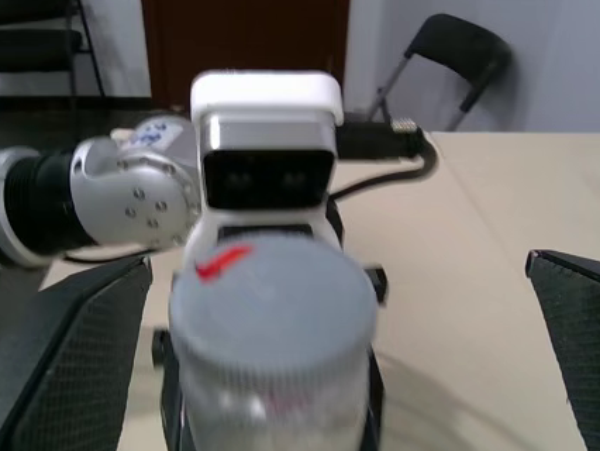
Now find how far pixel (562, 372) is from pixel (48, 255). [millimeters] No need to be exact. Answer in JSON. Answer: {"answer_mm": 279}
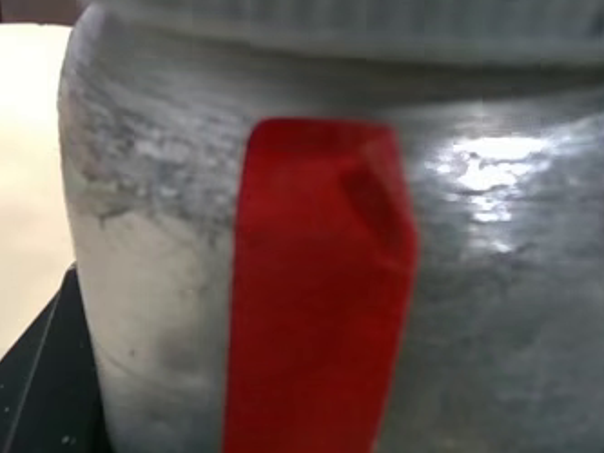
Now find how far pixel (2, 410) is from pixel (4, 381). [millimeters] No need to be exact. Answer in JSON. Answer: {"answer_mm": 4}
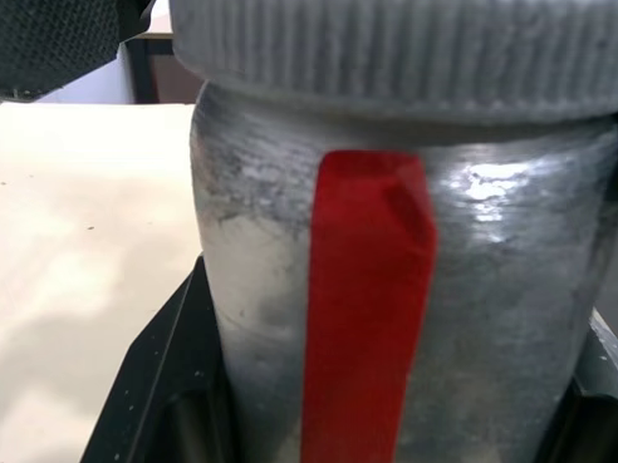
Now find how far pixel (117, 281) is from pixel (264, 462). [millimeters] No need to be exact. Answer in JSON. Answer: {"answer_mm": 299}
